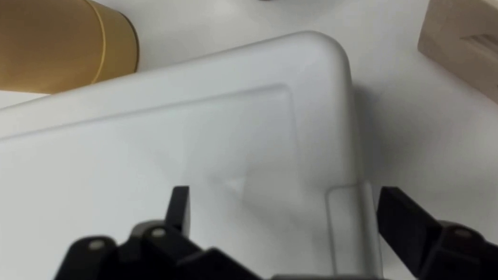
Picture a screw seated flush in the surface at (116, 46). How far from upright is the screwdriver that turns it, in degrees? 89
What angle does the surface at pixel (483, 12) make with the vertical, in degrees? 1
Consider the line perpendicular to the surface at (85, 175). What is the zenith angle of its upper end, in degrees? 4
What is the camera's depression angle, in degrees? 68
